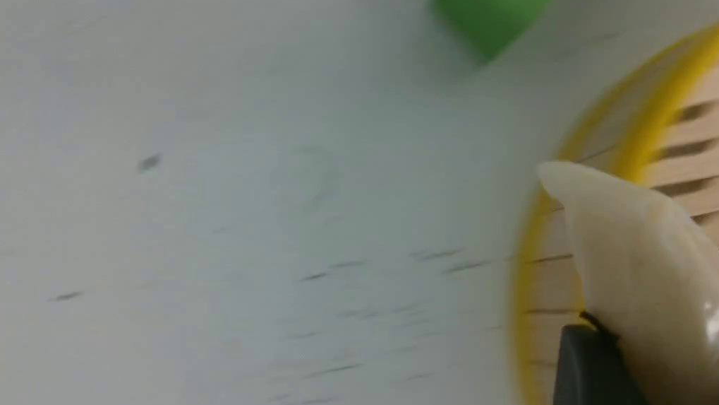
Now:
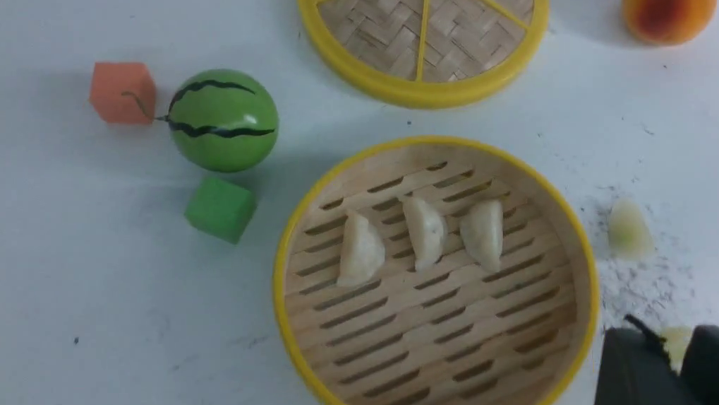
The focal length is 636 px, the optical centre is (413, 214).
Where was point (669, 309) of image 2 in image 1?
out of view
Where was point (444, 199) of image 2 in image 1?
out of view
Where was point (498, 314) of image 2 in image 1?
out of view
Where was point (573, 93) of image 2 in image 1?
out of view
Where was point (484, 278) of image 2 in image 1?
out of view
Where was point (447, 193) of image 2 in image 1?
out of view
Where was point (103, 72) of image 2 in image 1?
out of view
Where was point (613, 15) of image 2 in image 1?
out of view
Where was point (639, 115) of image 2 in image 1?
out of view
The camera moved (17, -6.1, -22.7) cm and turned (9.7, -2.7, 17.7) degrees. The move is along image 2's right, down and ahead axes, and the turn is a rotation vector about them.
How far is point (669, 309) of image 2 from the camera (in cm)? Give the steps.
Same point in image 1: out of view, so can't triangulate
Depth ~ 51.5 cm
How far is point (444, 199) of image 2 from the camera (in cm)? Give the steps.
Same point in image 1: out of view, so can't triangulate
Depth ~ 48.8 cm
